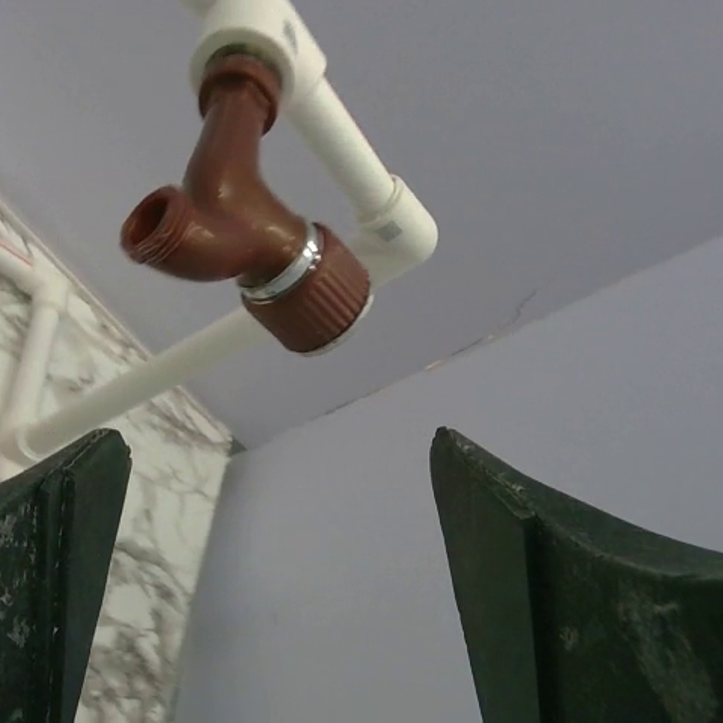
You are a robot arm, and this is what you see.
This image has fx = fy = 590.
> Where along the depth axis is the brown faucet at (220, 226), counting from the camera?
6 inches
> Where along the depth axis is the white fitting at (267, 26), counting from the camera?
8 inches
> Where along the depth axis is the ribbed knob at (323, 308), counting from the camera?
7 inches
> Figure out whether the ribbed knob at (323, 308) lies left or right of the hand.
right
